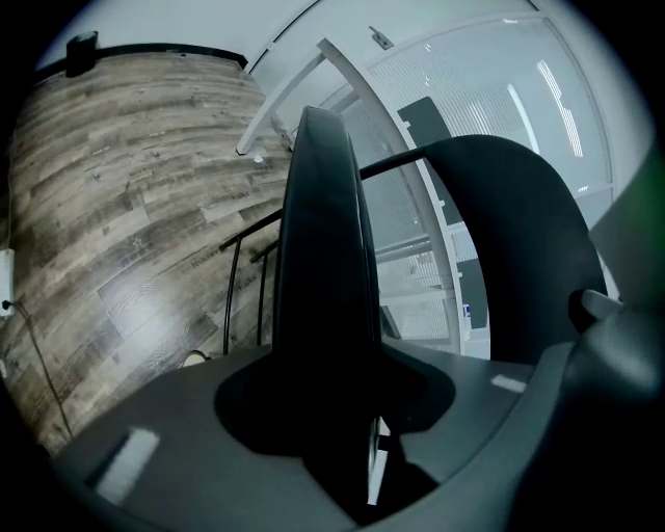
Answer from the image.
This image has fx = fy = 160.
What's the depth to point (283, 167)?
982 mm

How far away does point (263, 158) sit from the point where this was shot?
865 mm

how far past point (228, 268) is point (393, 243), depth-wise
585 mm

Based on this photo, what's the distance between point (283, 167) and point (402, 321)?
1855 mm

